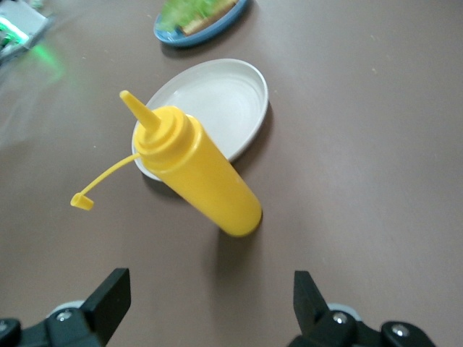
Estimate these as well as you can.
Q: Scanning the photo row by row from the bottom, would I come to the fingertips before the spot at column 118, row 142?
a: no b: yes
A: b: yes
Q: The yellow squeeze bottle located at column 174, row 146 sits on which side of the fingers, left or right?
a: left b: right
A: a: left
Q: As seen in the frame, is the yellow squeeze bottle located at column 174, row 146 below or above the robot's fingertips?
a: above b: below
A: a: above
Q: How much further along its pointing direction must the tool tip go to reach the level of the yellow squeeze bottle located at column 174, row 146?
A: 0.009 metres.
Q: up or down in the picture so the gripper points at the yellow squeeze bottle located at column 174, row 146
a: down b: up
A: b: up
